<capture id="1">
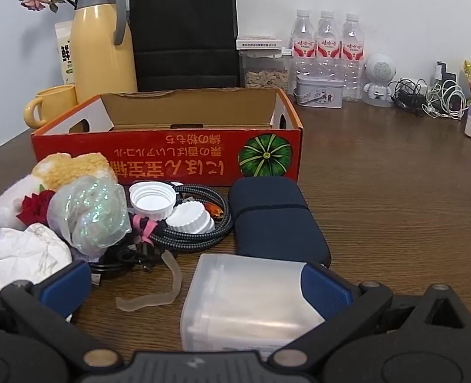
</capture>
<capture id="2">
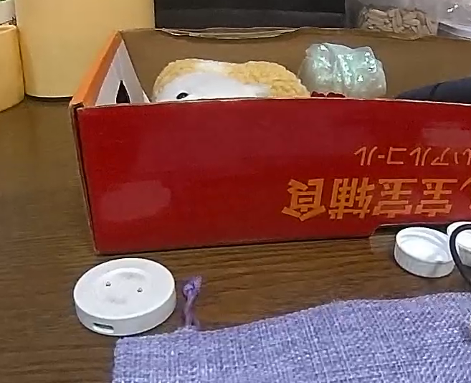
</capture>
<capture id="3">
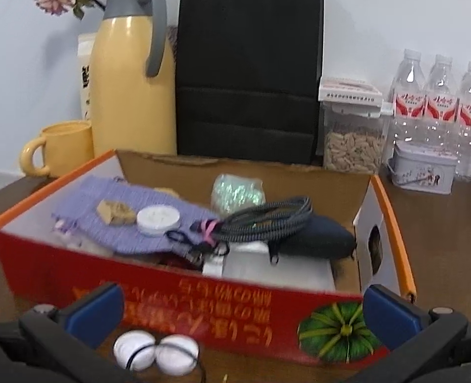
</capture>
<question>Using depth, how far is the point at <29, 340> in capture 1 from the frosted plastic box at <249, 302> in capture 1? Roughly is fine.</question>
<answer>137 mm</answer>
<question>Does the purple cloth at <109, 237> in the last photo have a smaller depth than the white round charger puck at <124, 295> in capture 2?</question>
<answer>no</answer>
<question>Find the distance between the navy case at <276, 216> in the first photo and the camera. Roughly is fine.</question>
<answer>273 mm</answer>
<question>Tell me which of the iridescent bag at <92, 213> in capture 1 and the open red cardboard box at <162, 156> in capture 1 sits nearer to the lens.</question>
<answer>the iridescent bag</answer>
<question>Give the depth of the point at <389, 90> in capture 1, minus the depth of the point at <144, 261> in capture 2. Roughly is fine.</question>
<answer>532 mm</answer>
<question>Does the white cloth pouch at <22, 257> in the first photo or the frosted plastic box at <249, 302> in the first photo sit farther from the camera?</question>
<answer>the white cloth pouch</answer>
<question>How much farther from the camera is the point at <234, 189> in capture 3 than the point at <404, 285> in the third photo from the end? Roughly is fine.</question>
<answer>162 mm</answer>
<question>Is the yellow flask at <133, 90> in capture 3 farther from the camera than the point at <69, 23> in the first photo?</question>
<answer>no</answer>
